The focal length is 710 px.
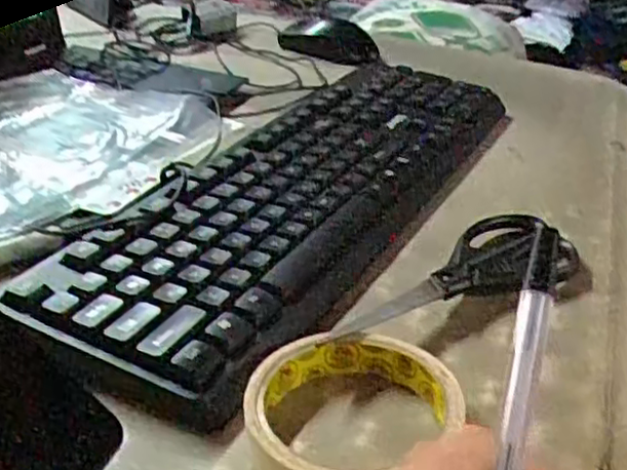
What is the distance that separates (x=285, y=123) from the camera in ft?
1.716

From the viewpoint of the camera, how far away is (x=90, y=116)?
515 millimetres

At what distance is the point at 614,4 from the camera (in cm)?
225.2

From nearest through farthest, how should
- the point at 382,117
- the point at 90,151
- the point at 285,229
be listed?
the point at 285,229 < the point at 90,151 < the point at 382,117

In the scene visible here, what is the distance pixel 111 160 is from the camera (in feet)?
1.502

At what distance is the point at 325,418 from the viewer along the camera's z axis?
313mm

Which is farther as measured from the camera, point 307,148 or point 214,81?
point 214,81

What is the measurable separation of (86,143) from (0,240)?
98 millimetres

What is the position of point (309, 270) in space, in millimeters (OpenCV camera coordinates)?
(-2, 19, 389)

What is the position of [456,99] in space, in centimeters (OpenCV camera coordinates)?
(11.9, -11.4, 58.8)

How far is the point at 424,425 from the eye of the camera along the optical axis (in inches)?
12.23

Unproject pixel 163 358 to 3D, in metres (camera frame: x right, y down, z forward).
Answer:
(-0.065, 0.054, 0.312)

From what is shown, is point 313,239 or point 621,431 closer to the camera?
point 621,431

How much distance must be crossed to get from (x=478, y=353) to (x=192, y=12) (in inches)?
22.83

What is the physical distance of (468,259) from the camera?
15.71 inches

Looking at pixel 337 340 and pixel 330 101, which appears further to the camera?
pixel 330 101

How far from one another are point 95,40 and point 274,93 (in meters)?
0.224

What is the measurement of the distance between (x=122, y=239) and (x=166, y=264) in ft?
0.113

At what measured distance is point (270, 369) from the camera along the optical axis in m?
0.310

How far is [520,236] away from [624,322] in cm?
8.5

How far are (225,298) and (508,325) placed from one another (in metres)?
0.148

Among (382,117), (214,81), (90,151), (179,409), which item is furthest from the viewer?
(214,81)

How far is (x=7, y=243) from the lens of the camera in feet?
1.325
